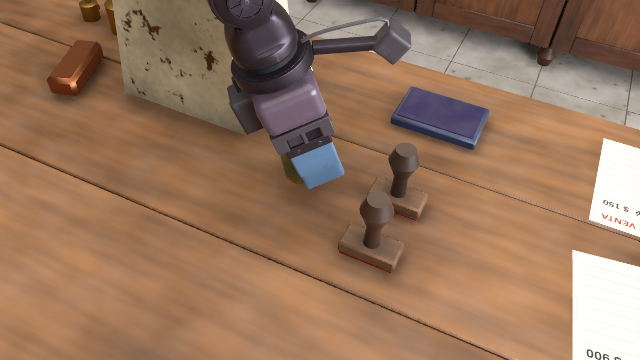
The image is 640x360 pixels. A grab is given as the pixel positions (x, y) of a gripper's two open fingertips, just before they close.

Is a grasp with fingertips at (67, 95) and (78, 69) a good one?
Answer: No

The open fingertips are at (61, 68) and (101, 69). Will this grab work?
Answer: Yes

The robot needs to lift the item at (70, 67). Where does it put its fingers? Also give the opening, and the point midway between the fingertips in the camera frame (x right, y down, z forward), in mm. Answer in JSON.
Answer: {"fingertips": [[44, 86], [95, 82]], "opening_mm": 59, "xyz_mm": [-300, -114, 680]}

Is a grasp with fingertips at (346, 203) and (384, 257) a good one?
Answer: Yes

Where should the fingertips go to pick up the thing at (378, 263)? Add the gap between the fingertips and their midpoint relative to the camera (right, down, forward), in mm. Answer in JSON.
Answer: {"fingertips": [[347, 214], [403, 231]], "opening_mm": 51, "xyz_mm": [48, 37, 495]}

